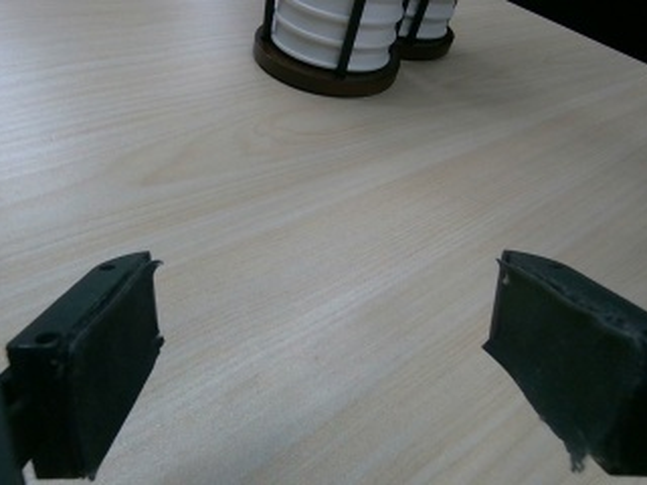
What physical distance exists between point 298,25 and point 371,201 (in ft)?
0.432

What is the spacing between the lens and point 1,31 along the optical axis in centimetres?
26.5

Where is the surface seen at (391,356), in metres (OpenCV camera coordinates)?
(0.024, 0.041, 0.158)

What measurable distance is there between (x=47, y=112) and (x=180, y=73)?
85 mm

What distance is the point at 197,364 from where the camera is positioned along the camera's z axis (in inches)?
5.47

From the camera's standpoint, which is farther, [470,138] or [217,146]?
[470,138]

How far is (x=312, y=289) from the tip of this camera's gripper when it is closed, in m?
0.058

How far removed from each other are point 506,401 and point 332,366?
6.1 cm

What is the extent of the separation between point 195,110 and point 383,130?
112 millimetres

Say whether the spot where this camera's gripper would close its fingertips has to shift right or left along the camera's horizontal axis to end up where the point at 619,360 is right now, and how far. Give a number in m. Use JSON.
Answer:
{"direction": "right", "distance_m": 0.043}

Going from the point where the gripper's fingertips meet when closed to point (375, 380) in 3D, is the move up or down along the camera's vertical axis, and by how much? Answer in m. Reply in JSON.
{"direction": "down", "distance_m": 0.039}

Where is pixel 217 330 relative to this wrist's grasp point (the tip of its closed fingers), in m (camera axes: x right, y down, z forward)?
(-0.038, 0.023, 0.036)

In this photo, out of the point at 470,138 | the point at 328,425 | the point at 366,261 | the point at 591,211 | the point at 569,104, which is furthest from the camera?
the point at 569,104

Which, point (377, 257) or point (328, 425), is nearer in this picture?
point (328, 425)

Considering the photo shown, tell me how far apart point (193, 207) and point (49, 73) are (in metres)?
0.141

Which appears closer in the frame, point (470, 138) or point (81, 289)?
point (81, 289)

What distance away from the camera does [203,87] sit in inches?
10.39

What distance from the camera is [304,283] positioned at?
0.566 ft

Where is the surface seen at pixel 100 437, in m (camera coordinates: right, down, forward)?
(-0.035, 0.030, 0.065)

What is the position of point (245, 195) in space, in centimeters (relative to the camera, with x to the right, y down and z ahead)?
(-3.6, -2.2, 20.2)

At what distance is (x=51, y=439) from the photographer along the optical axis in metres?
0.059

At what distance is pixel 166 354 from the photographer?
139 mm

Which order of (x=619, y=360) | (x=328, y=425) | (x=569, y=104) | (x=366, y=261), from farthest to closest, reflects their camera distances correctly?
(x=569, y=104), (x=366, y=261), (x=328, y=425), (x=619, y=360)

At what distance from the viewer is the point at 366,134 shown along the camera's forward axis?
0.262 metres

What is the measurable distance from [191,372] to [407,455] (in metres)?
0.071

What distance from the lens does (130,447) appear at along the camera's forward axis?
118 millimetres

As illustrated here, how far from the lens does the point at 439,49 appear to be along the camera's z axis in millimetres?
364
